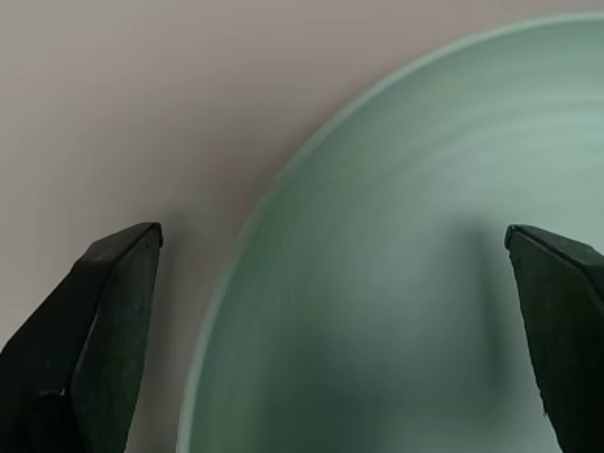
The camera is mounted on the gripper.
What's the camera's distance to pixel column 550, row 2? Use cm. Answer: 16.9 centimeters
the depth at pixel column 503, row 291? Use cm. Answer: 15.3 centimeters
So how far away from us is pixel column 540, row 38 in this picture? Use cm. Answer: 16.2 centimeters
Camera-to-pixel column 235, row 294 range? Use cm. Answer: 14.6 centimeters
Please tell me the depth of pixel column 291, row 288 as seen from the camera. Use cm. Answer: 15.0 centimeters
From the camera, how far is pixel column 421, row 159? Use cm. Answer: 16.0 centimeters
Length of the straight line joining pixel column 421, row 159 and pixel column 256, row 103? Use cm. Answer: 4.6 centimeters
